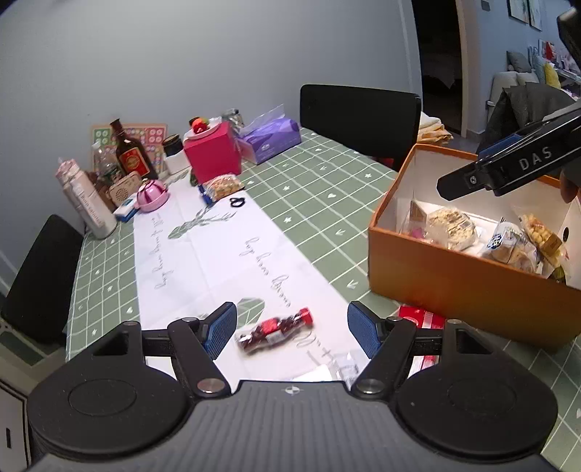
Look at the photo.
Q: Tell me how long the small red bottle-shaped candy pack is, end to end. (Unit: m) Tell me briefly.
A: around 0.097 m
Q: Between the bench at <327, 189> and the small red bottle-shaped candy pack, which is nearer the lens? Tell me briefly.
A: Looks like the small red bottle-shaped candy pack.
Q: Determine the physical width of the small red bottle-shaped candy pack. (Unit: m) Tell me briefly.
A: Maybe 0.034 m.
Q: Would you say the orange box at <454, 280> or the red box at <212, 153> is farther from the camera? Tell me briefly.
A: The red box is further away.
